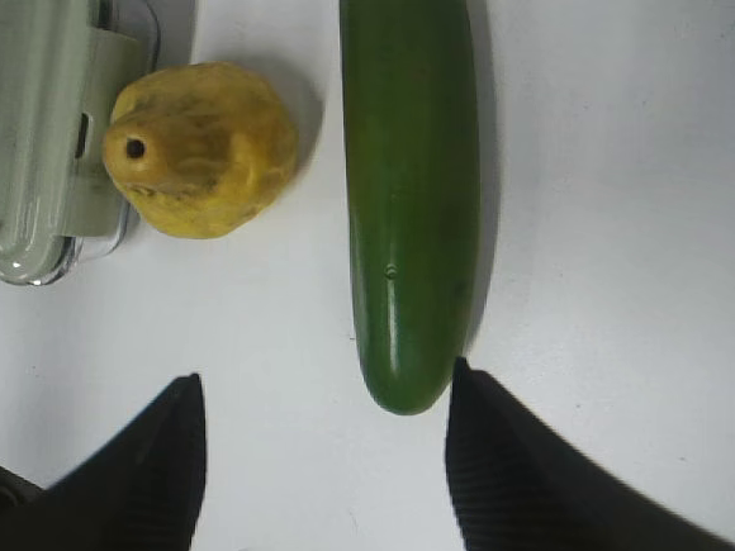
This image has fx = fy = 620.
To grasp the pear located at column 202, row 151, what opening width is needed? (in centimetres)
7.1

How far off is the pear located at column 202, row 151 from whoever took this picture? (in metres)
0.210

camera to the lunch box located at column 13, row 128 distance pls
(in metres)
0.255

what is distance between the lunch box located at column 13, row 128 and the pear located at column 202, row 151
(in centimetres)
9.9

